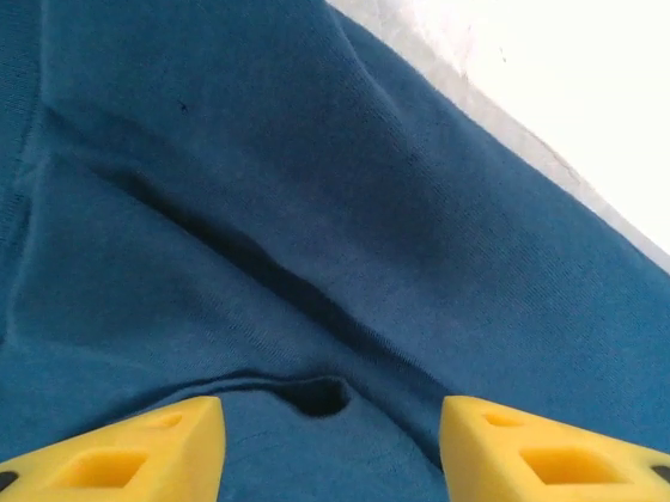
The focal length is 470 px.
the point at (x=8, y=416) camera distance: 13.2 cm
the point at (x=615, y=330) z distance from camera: 14.0 cm
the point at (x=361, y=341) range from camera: 13.3 cm
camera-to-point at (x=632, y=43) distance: 13.7 cm
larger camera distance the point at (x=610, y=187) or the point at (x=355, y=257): the point at (x=610, y=187)
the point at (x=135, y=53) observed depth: 10.4 cm
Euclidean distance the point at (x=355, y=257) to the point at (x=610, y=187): 8.7 cm
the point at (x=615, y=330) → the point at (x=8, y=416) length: 17.8 cm
